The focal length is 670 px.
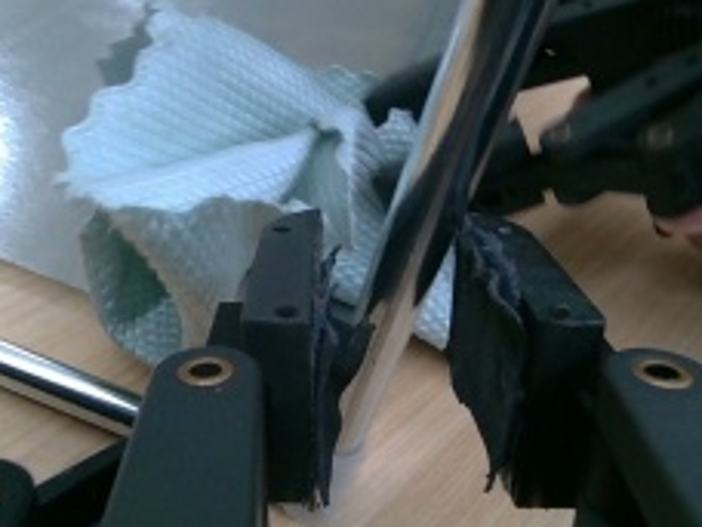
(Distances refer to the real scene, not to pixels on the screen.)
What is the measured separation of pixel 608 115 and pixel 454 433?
8.5 centimetres

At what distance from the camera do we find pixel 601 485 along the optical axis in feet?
0.236

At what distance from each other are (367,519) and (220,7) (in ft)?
0.814

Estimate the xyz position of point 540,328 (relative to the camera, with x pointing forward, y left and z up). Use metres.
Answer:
(0.075, -0.021, -0.007)

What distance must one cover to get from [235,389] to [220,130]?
0.120 meters

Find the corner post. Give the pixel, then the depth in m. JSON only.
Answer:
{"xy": [447, 121], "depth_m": 0.081}

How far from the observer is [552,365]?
7.6 centimetres

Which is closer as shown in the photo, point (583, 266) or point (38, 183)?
point (38, 183)

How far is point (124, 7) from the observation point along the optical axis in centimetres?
29.1

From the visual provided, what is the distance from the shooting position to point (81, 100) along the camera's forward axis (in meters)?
0.237

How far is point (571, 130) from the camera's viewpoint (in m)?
0.152

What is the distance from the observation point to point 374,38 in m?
0.321

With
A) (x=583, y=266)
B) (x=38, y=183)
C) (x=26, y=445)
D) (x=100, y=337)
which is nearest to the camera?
(x=26, y=445)

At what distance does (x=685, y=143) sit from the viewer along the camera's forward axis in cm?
14.4

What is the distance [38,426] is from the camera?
14.9cm

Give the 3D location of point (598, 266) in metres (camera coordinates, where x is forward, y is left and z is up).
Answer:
(0.234, -0.085, -0.001)

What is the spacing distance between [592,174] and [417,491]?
8.4 cm

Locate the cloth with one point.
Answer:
(201, 152)

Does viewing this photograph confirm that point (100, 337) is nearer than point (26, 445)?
No
